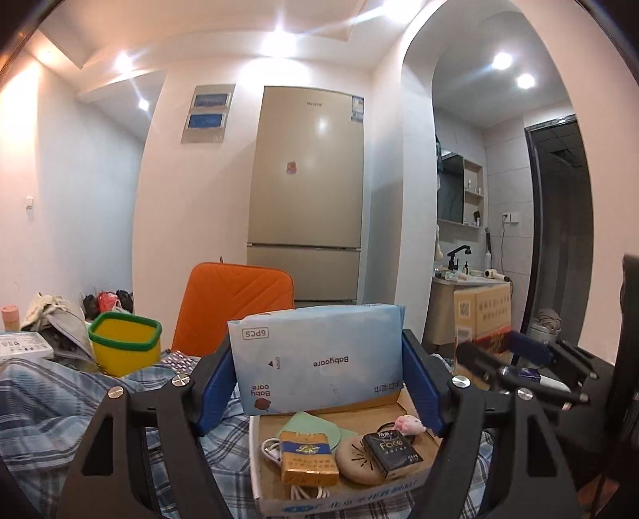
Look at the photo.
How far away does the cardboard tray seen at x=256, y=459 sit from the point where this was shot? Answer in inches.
Roughly 7.4in.
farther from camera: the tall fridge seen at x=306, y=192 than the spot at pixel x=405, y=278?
No.
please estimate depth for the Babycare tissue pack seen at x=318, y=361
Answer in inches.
Roughly 3.6in.
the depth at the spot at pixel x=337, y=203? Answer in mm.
Roughly 1098mm.
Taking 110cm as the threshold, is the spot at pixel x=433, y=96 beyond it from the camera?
Yes.
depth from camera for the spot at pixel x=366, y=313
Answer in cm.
Roughly 10.0cm.
